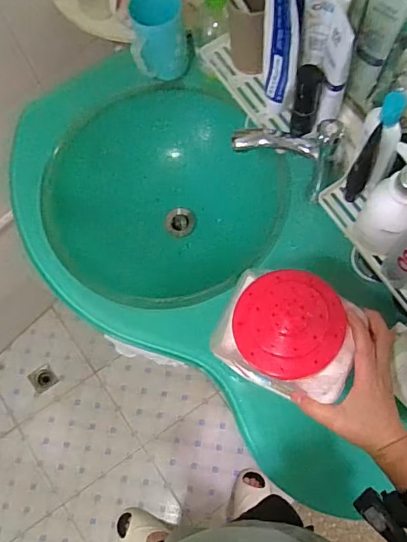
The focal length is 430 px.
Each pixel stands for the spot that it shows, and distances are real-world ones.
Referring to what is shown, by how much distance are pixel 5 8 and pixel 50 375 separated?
39.55 inches

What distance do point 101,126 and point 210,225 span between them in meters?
0.250

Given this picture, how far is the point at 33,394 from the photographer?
1417 mm

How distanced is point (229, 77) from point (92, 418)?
1102mm

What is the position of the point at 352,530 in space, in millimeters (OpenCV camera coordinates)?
(201, 351, 532)

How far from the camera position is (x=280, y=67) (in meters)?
0.596

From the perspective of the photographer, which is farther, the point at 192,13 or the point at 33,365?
the point at 33,365

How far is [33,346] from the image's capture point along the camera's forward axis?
57.42 inches

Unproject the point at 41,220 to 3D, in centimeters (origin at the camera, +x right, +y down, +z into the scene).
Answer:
(-26.1, -7.7, 75.6)

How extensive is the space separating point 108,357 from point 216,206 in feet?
2.546

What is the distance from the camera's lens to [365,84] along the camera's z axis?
0.599 metres

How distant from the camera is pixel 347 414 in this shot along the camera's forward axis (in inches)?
17.98

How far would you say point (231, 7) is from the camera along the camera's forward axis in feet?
2.040

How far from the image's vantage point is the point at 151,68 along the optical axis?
758 mm

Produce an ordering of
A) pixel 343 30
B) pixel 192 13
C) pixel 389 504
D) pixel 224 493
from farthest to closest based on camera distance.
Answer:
pixel 224 493 > pixel 192 13 > pixel 343 30 > pixel 389 504

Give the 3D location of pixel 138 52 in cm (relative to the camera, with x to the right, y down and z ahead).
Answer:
(-9.5, -32.8, 72.9)

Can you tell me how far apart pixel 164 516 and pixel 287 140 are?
1.126 meters

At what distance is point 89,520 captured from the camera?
1.266 meters

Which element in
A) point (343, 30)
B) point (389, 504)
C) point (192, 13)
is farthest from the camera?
point (192, 13)

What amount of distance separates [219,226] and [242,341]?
424 mm

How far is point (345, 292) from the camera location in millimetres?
758

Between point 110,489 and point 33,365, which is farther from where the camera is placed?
point 33,365

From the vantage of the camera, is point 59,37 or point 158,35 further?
point 59,37
